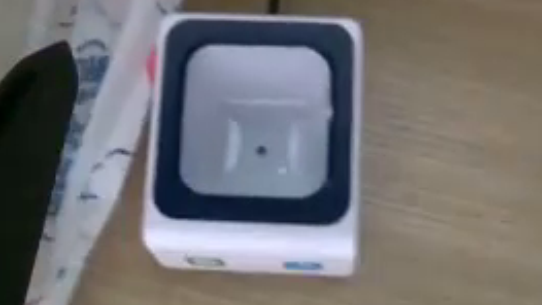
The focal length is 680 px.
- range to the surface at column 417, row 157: 36.4 centimeters.
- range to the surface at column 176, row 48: 31.5 centimeters.
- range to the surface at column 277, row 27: 32.0 centimeters.
